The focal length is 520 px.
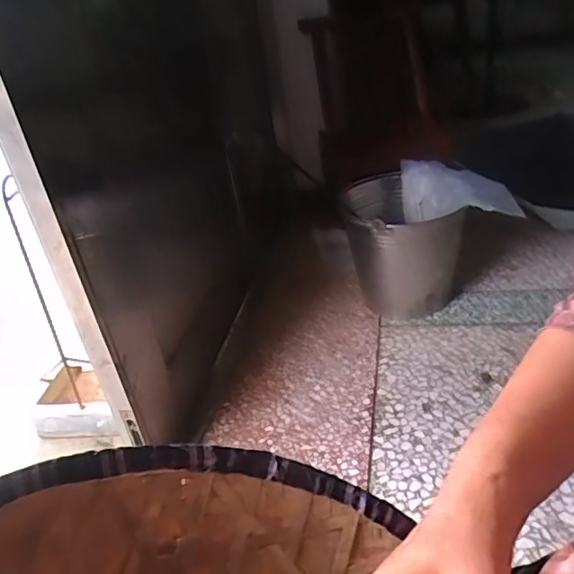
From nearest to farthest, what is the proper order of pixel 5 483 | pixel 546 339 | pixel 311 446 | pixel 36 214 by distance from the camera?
pixel 5 483 → pixel 546 339 → pixel 36 214 → pixel 311 446

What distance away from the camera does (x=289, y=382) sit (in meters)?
1.192

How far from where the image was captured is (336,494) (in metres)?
0.378

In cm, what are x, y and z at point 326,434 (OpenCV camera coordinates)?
(7.8, 29.5, 105.0)

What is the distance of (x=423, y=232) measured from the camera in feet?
3.751

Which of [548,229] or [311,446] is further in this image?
[548,229]

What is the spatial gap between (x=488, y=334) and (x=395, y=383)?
0.927 feet

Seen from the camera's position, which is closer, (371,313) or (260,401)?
(260,401)

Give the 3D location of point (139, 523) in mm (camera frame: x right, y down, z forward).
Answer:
(-96, 153, 340)

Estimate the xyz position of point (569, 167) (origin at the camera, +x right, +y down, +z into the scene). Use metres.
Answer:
(0.903, -0.382, 1.677)

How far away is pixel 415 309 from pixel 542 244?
0.527m

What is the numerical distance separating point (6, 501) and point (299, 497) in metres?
0.187

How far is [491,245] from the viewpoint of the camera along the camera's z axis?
5.148 ft

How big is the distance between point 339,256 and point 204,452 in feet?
3.918

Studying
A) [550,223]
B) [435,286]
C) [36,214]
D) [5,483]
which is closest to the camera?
[5,483]

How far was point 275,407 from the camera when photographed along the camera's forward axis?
1.129 meters

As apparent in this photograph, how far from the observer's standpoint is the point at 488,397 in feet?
3.483

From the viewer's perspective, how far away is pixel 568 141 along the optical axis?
1694mm

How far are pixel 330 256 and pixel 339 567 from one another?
3.986 ft

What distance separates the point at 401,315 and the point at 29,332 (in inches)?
44.29

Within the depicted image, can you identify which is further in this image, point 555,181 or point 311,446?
point 555,181

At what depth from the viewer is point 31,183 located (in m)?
0.702

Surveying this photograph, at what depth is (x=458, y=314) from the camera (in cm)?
131.5
